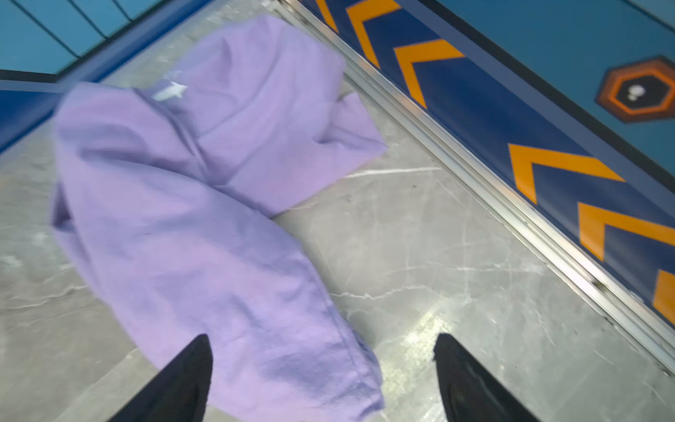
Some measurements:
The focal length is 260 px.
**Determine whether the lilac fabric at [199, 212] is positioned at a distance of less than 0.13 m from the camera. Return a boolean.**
false

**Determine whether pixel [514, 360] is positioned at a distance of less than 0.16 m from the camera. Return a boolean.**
false

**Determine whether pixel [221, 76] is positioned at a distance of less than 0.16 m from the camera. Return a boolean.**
false

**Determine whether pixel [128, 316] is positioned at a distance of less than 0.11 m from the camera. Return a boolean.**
false

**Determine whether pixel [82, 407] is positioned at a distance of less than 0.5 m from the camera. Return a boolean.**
true

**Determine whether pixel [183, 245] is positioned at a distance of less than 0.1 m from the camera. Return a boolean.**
false

